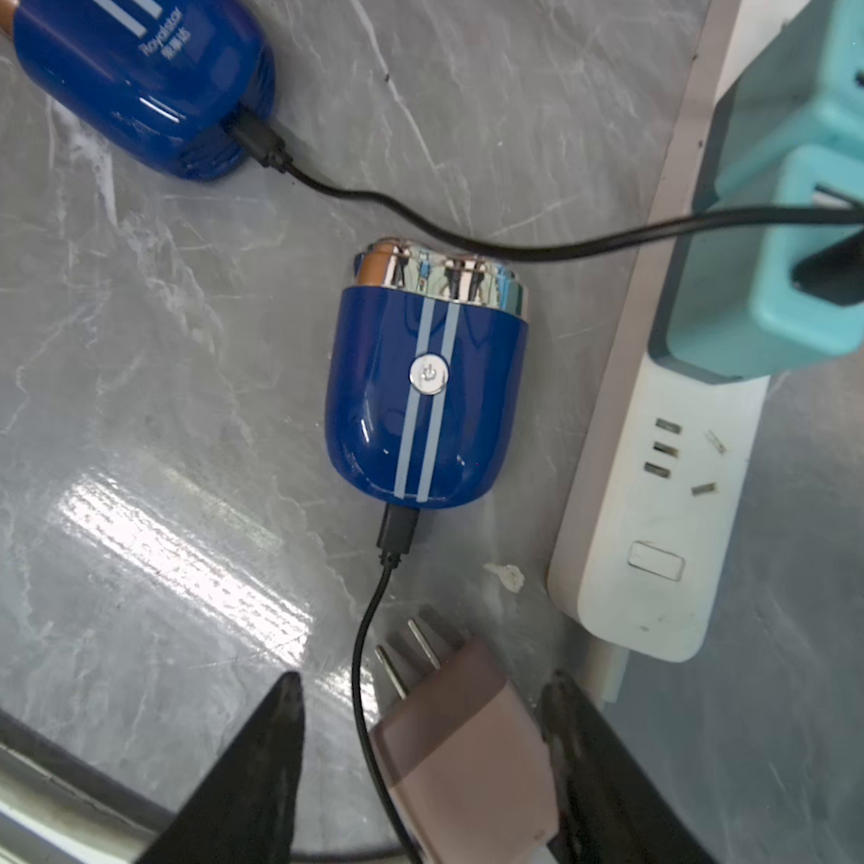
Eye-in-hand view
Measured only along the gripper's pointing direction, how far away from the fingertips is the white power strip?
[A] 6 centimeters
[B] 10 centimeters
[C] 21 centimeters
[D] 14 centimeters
A
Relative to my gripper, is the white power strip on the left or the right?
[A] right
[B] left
A
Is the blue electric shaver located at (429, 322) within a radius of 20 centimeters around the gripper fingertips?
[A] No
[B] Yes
B
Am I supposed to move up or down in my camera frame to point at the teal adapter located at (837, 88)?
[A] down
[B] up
B
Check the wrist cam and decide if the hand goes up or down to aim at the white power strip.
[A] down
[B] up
B
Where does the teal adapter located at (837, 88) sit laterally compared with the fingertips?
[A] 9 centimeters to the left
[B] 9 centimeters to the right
B
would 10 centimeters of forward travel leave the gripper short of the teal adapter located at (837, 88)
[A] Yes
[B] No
B
